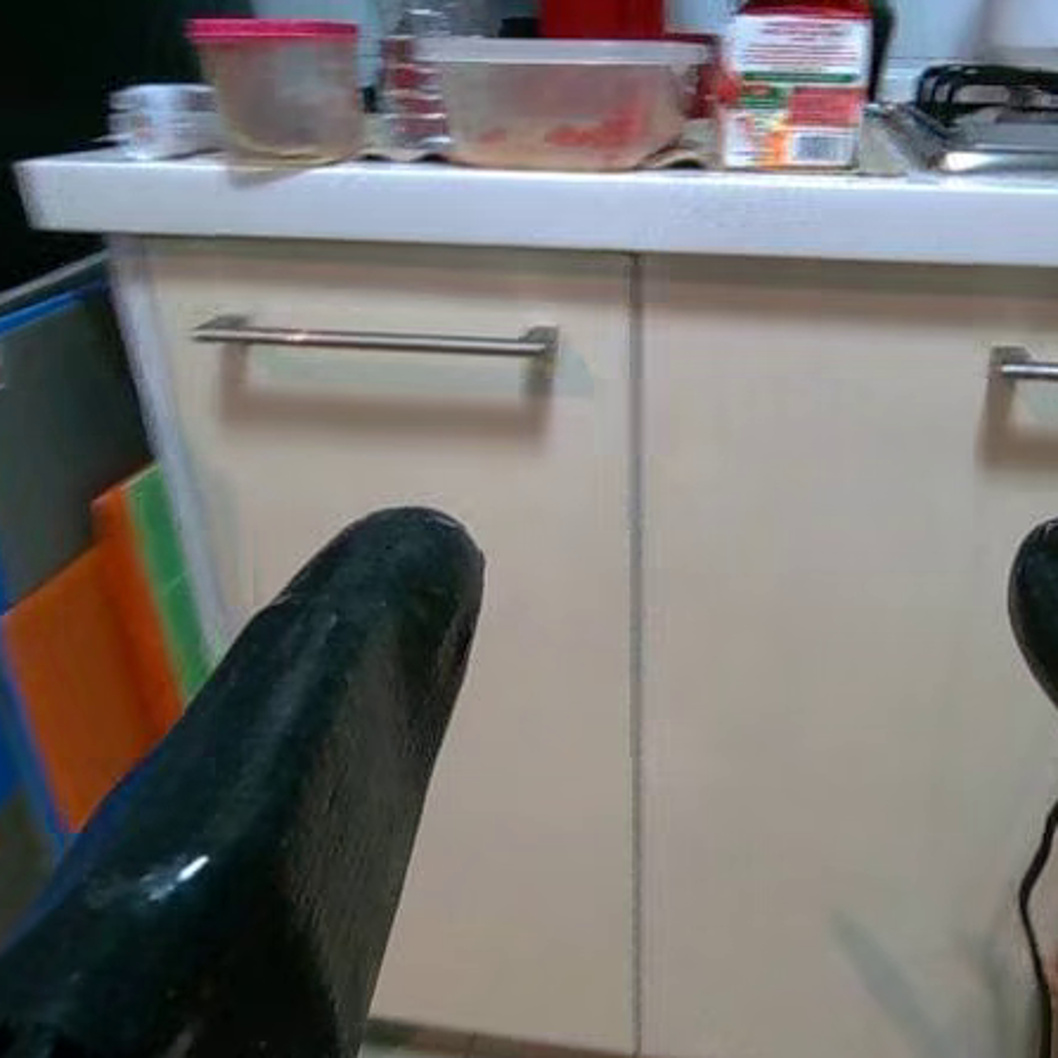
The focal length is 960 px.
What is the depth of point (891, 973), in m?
0.698
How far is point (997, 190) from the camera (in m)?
0.459
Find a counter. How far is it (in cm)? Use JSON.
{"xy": [857, 204], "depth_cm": 47.6}
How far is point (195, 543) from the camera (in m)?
0.622
